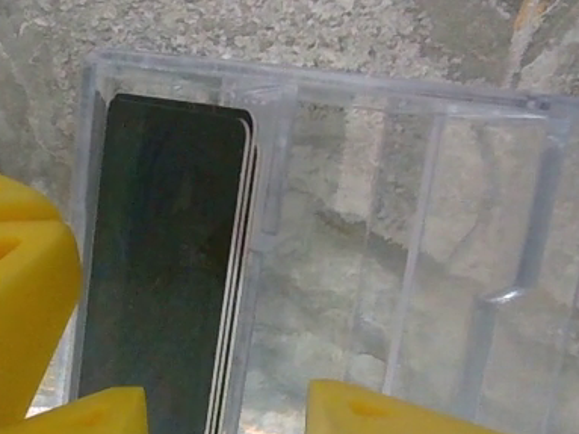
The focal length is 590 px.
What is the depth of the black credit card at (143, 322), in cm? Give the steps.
True size ≈ 2.7 cm
Opposite edges: (84, 316), (231, 333)
Size in pixels = √((231 - 84)² + (333 - 316)²) = 148 px
Depth = focal length × true size / size in pixels = 590 × 2.7 / 148 = 10.8 cm
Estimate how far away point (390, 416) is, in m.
0.077
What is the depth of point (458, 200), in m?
0.127
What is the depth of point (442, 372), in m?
0.132
